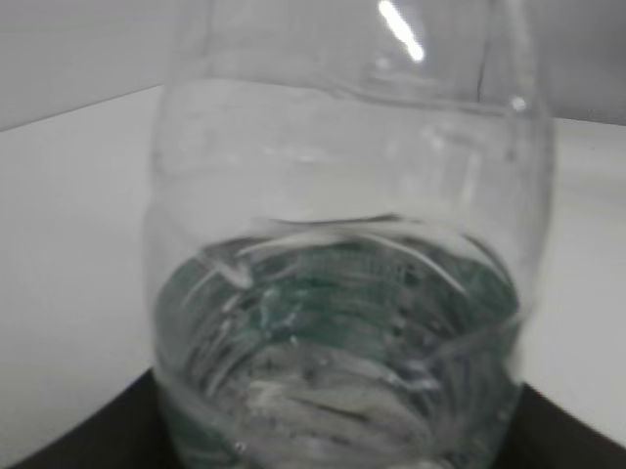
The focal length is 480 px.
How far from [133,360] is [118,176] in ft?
0.61

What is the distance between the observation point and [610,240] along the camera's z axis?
1.001 ft

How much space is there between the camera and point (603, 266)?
0.28m

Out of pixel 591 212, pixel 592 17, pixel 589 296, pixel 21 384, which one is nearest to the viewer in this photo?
pixel 21 384

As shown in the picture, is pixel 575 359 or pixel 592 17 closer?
pixel 575 359

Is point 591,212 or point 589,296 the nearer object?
point 589,296

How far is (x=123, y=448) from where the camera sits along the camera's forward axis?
0.07 m

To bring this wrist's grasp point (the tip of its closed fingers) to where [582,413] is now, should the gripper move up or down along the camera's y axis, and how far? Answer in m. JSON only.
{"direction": "down", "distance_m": 0.037}

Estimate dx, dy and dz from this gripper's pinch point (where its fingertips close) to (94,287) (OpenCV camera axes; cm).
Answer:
(-9.6, -0.6, 8.8)

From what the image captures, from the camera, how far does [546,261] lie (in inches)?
11.07

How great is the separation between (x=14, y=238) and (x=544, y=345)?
0.841ft

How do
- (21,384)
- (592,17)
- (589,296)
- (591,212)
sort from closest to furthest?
(21,384), (589,296), (591,212), (592,17)

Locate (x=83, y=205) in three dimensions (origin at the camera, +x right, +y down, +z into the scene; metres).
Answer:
(-0.132, -0.007, 0.279)

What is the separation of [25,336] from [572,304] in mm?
244

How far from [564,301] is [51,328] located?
23.4 centimetres

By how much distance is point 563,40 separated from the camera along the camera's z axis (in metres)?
0.55

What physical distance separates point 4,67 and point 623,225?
1.611 ft

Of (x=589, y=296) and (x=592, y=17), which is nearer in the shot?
(x=589, y=296)

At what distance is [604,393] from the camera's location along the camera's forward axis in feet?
0.62

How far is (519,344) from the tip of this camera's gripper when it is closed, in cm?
13.0

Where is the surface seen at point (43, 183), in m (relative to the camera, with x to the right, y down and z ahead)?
(-0.168, -0.022, 0.303)

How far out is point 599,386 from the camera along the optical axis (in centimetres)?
19.2

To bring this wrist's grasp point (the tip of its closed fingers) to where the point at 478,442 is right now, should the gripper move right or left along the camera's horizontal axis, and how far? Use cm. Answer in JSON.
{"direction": "right", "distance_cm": 2.7}

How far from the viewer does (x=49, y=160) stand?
33.7 cm

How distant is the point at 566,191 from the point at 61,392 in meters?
0.36

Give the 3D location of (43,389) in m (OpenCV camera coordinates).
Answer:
(-0.087, 0.055, 0.157)

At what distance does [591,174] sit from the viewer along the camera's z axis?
409 millimetres
